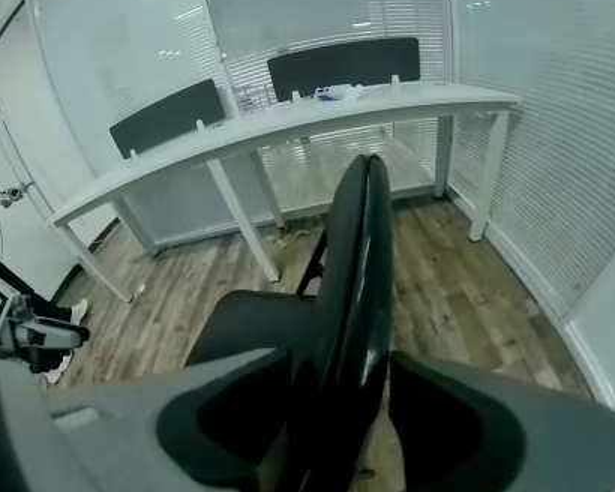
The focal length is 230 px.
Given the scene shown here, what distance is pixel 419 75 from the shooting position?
3.134 feet

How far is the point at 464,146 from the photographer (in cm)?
108.9

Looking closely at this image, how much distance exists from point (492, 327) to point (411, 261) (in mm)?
489

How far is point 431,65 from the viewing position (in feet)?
3.06

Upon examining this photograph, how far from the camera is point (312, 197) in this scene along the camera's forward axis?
1.55 meters

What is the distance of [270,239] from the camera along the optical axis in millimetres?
1517

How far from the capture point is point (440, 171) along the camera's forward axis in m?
1.31

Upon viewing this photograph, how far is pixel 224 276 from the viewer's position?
1.35m

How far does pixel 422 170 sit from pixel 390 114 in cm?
91.7

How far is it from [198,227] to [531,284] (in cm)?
209.2

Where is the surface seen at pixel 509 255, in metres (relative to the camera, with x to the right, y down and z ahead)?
(0.990, 0.052, 0.859)

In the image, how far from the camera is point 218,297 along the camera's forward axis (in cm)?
123.2

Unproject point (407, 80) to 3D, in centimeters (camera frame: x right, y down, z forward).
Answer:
(51.5, -90.4, 97.9)

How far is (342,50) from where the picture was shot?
91.0 centimetres

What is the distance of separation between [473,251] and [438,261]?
0.695ft

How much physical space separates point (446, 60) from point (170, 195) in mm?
1963

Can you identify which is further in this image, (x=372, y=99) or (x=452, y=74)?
(x=452, y=74)

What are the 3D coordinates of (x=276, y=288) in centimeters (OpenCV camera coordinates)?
(-16.2, 22.3, 117.3)

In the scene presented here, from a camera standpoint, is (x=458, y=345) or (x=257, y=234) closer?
(x=458, y=345)

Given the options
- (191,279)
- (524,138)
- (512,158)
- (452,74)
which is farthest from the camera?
(191,279)

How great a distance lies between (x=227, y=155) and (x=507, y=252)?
4.357 feet

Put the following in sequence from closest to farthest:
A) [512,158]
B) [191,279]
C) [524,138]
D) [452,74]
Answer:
[524,138]
[512,158]
[452,74]
[191,279]

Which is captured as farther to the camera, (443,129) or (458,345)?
(443,129)
